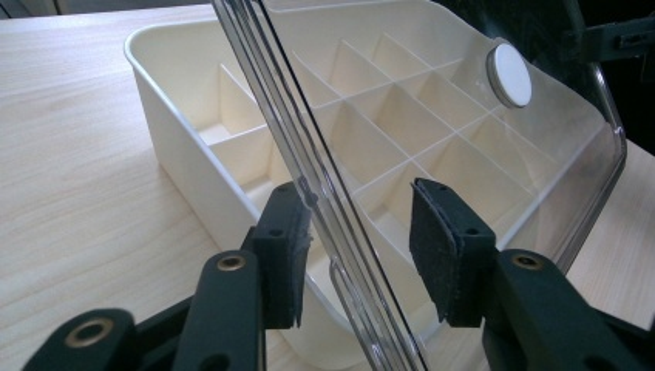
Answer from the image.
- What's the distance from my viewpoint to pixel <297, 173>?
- 8.5 cm
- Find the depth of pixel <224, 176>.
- 11.3 cm
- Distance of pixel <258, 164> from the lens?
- 21.4 cm
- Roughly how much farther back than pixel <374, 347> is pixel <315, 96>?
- 15.4 cm
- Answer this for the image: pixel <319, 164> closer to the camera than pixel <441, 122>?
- yes
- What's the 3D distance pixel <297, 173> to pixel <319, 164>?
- 0.7 cm
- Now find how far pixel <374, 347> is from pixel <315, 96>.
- 18.8 cm
